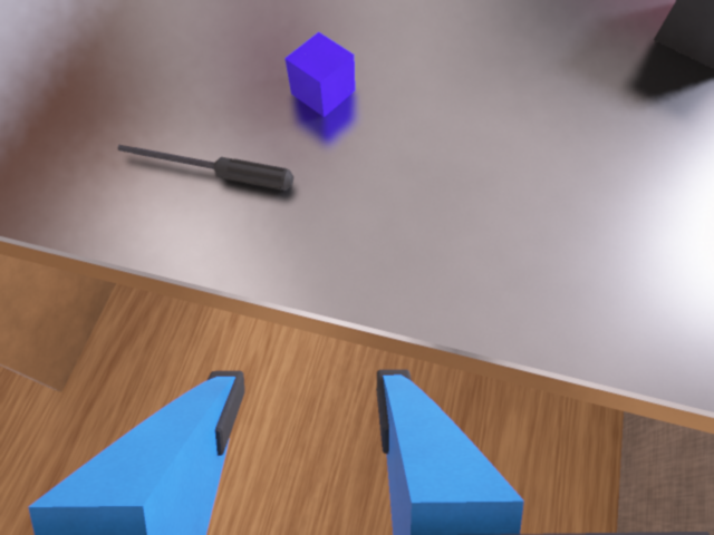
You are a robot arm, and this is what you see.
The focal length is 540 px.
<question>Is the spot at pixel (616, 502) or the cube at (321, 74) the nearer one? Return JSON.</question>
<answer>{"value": "cube at (321, 74)"}</answer>
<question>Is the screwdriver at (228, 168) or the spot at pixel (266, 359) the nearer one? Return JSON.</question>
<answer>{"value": "screwdriver at (228, 168)"}</answer>
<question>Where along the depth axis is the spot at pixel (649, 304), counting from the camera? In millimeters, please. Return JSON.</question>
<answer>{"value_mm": 293}</answer>
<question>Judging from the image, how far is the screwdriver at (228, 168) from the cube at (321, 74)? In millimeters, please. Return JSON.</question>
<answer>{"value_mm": 81}</answer>
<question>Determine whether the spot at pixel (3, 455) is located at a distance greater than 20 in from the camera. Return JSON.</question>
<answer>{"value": true}</answer>
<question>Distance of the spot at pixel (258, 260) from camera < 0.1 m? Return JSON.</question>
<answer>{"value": false}</answer>
